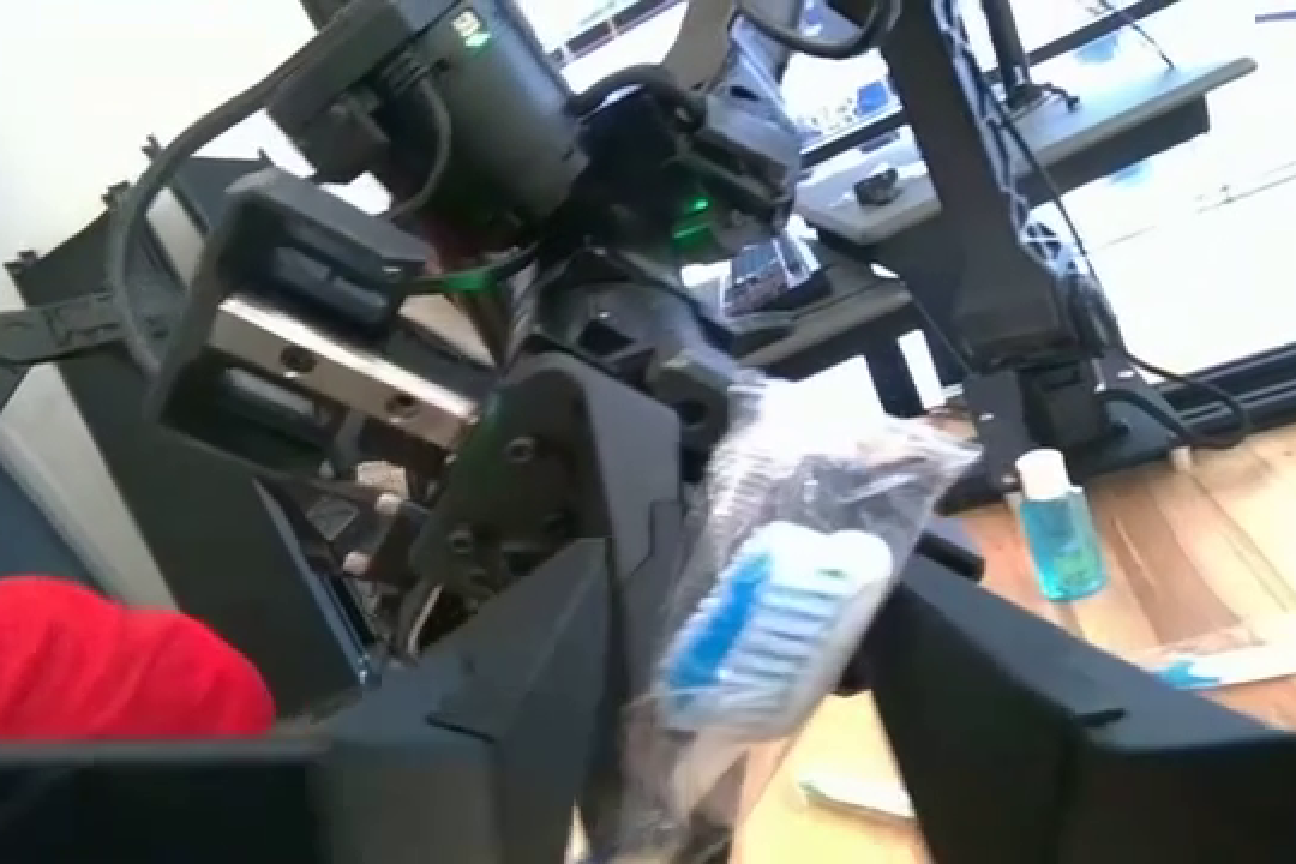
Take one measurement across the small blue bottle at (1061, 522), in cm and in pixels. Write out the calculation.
Actual span ≈ 3.6 cm
Endpoints: (1026, 533), (1090, 514)
Span in pixels = sqrt((1090 - 1026)^2 + (533 - 514)^2) = 67 px
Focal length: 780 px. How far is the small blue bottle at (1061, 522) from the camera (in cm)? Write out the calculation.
Distance = focal length * actual span / span in pixels = 780 * 3.6 / 67 = 41.9 cm
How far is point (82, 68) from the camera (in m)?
2.389
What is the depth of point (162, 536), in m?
2.645
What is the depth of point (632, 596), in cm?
12.2
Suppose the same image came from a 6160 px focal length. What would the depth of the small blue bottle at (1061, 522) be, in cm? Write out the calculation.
Distance = focal length * actual span / span in pixels = 6160 * 3.6 / 67 = 331.0 cm
